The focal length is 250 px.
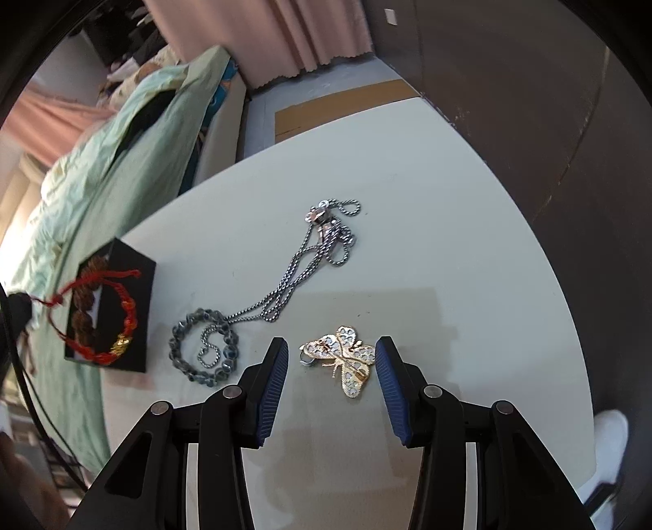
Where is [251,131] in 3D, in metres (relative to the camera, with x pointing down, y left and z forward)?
(-0.734, 0.383, 1.034)

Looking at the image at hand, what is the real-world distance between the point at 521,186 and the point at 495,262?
1.881 feet

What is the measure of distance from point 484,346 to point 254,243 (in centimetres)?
17.1

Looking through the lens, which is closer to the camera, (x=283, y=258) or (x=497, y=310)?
(x=497, y=310)

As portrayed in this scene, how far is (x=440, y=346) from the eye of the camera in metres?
0.12

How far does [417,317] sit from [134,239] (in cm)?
33.2

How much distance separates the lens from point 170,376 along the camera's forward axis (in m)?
0.17

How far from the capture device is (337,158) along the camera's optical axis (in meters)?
0.19

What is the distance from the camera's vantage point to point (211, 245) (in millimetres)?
199

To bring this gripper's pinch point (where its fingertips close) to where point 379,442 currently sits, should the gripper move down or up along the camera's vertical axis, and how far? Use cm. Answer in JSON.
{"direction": "down", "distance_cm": 5.2}

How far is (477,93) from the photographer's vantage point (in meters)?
0.47

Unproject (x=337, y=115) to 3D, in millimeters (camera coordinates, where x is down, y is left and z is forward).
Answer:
(-704, -32, 904)

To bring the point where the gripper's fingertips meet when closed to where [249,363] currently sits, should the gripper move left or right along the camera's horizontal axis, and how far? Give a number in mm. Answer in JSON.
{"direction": "left", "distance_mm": 53}

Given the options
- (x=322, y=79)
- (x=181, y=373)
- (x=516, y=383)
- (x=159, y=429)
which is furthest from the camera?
(x=322, y=79)

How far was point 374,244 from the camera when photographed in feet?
0.51

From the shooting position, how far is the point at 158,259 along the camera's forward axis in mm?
217

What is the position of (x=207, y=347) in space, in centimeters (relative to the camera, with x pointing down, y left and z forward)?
(4.9, 9.0, 16.5)

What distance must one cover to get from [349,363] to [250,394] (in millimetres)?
68

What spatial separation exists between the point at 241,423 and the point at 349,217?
141mm

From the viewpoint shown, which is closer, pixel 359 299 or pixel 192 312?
pixel 359 299

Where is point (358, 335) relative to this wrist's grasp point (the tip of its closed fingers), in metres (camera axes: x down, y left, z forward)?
(-0.005, -0.015, 0.011)

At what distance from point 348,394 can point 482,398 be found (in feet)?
0.25

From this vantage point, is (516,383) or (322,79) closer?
(516,383)

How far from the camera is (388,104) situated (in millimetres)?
202

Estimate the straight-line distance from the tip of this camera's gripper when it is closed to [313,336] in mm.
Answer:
22

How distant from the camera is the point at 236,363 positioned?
15.5 centimetres

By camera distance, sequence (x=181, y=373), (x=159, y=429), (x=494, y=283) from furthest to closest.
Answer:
(x=181, y=373), (x=494, y=283), (x=159, y=429)
